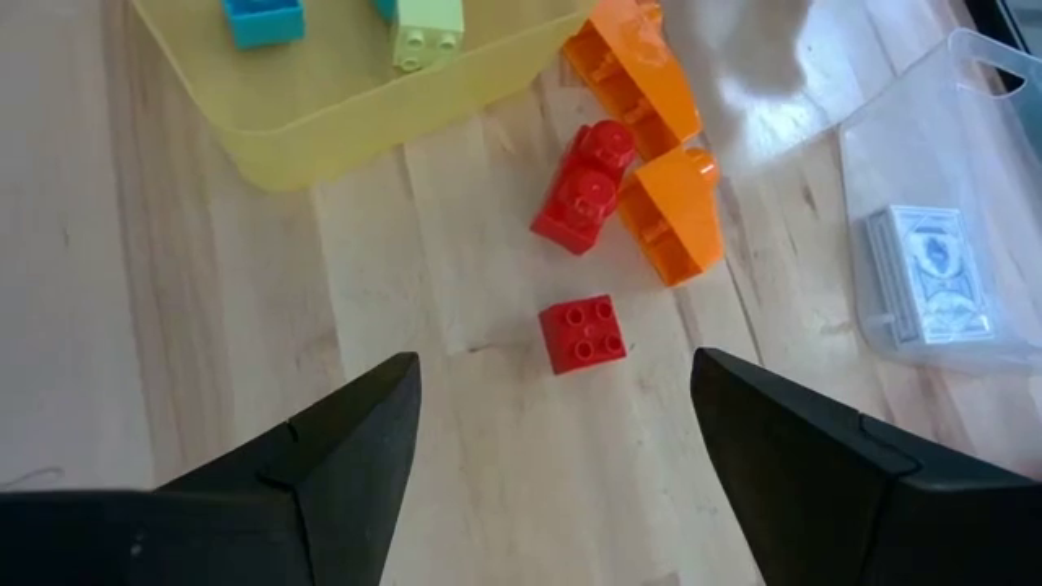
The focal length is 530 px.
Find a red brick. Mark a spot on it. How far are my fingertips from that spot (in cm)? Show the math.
Where the fingertips would meet: at (569, 380), depth ≈ 10.9 cm
Red brick: at (585, 332), depth ≈ 24.9 cm
Ahead = object depth - fingertip depth = 24.9 - 10.9 = 14.0 cm
Right of the fingertips ≈ 2.1 cm
Down from the fingertips ≈ 0.2 cm
Straight-line distance = sqrt(ahead^2 + right^2 + down^2) = sqrt(14.0^2 + 2.1^2 + 0.2^2) = 14.2 cm
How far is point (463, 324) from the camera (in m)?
0.252
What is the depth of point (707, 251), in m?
0.272
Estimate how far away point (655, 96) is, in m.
0.290
